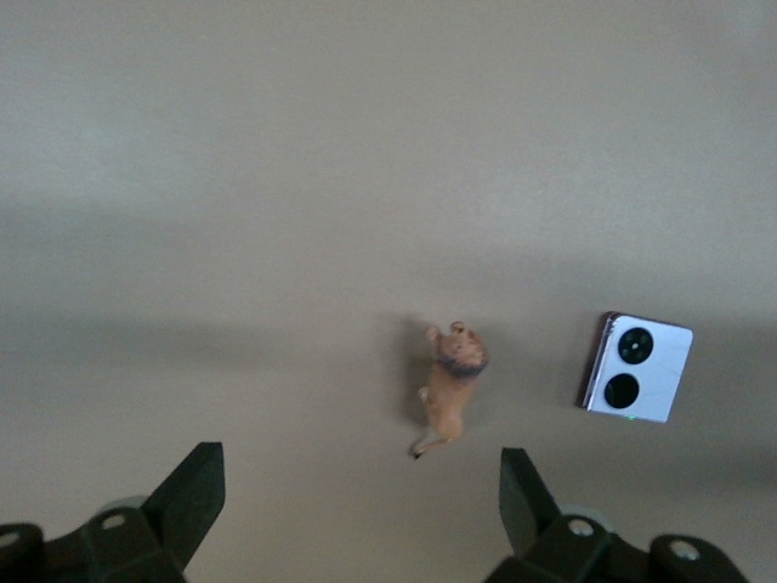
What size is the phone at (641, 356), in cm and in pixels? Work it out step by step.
Real size ≈ 8.3 cm
Edge pixels: (626, 416), (650, 321)
Apparent size = sqrt((650 - 626)^2 + (416 - 321)^2) = 98 px
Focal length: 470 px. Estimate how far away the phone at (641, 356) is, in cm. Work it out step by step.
Distance = focal length * real size / apparent size = 470 * 8.3 / 98 = 39.8 cm
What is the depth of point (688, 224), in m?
0.384
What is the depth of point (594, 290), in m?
0.384
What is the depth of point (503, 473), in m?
0.146
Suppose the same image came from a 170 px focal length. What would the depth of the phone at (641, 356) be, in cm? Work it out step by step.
Distance = focal length * real size / apparent size = 170 * 8.3 / 98 = 14.4 cm
